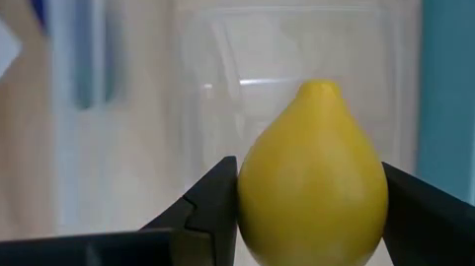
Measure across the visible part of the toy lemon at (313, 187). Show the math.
Physical size: about 4.3 cm
Opposite edges: (241, 231), (374, 152)
Apparent size = sqrt((374 - 241)^2 + (231 - 152)^2) = 155 px
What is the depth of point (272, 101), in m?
0.181
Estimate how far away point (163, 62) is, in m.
0.188
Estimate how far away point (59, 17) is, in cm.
17.1
